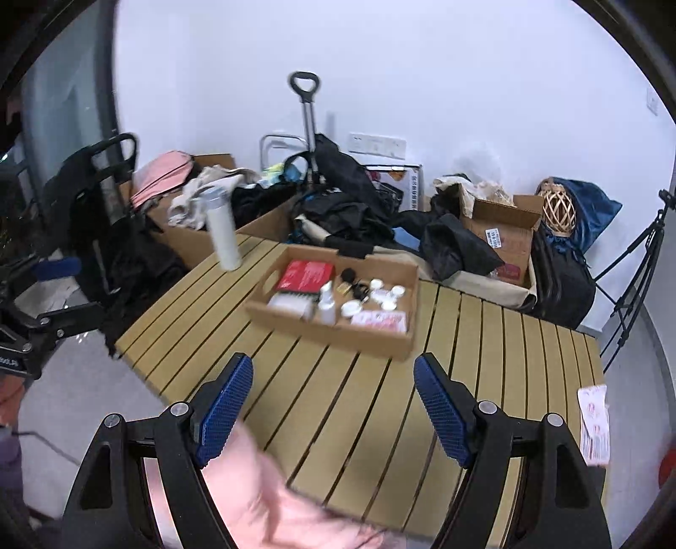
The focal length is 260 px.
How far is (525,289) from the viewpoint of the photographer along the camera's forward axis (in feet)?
1.80

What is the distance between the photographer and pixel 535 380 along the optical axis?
38.3 centimetres

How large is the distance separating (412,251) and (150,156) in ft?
5.63

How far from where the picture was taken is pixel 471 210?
2.152 ft

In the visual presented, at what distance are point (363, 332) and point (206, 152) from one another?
153.6 cm

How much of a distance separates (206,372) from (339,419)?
25.9cm

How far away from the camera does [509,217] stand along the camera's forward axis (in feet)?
1.89

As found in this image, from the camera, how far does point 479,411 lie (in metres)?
0.07

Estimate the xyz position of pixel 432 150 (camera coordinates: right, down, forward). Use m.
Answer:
(0.390, -0.538, 0.870)

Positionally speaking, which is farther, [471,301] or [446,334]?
[471,301]

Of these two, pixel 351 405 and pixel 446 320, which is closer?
pixel 351 405

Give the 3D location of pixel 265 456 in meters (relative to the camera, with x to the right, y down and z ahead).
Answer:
(-0.098, 0.247, 0.312)

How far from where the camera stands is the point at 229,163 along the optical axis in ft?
4.23

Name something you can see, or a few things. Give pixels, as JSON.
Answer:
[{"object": "small paper", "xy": [595, 424]}]

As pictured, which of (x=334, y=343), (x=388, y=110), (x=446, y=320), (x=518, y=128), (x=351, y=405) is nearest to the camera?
(x=351, y=405)

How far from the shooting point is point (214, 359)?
1.486 ft

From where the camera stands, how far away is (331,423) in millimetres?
366

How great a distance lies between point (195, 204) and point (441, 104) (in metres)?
1.00
